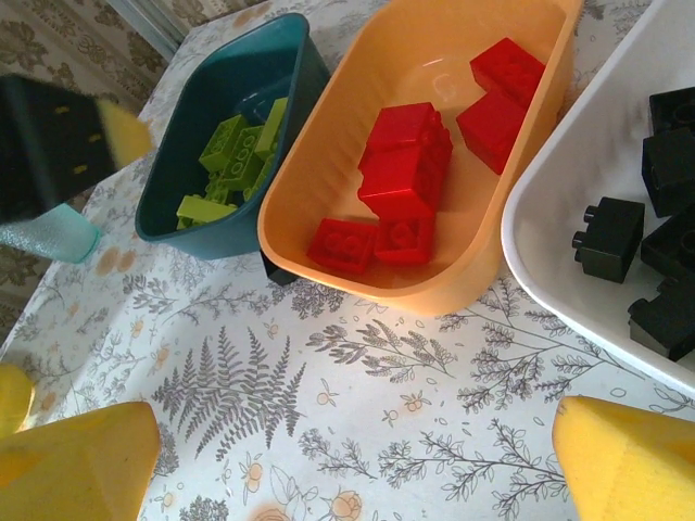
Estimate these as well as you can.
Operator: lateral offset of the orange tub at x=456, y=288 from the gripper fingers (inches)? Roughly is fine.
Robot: right by 2 inches
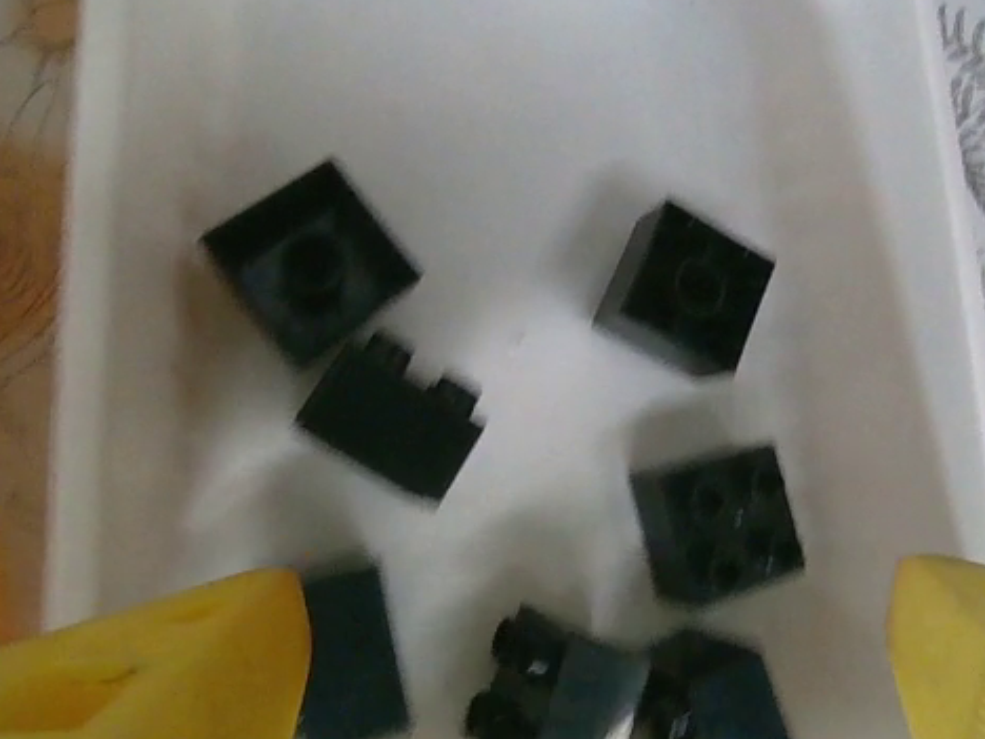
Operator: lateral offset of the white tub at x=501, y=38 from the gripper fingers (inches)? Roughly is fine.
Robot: left by 1 inch
